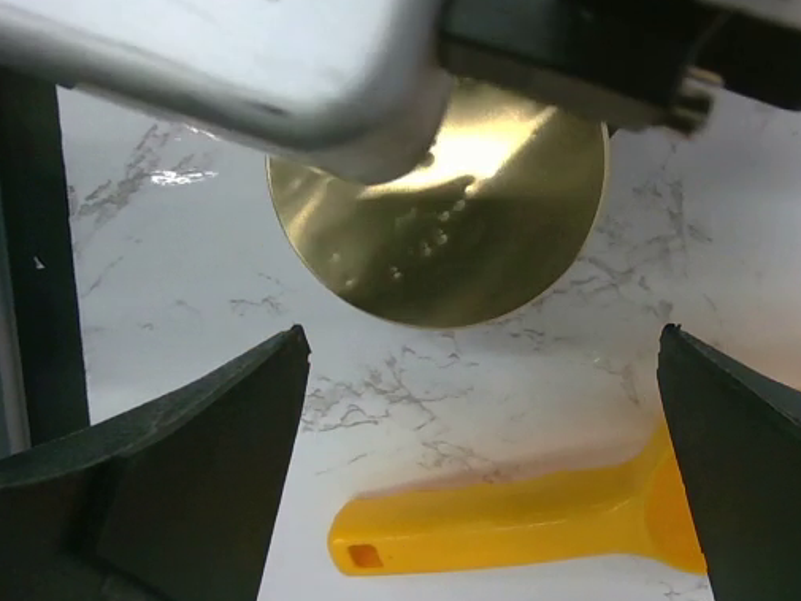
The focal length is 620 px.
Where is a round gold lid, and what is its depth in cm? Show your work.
Position in the image: (451, 244)
Opposite edges: (311, 269), (605, 145)
Apparent span = sqrt((605 - 311)**2 + (269 - 145)**2) = 319 px
True span ~ 7.9 cm
Depth = focal length * true span / apparent span = 620 * 7.9 / 319 = 15.4 cm
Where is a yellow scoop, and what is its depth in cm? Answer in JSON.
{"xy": [627, 506], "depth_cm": 19.3}
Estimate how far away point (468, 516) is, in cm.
21.0
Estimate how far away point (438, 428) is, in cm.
23.4
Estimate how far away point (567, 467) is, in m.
0.236
